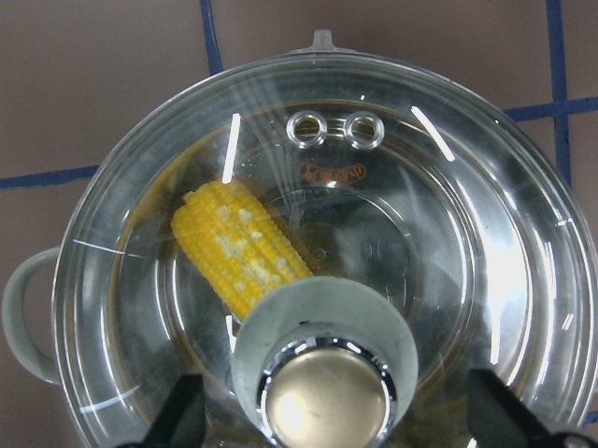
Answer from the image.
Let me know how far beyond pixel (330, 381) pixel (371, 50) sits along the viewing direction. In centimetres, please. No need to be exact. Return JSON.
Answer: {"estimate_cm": 18}
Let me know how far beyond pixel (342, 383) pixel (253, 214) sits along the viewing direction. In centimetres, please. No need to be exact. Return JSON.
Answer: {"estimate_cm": 10}
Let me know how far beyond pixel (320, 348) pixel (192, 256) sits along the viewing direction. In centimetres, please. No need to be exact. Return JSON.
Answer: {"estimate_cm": 10}
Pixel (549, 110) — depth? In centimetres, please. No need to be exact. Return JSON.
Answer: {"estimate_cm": 31}
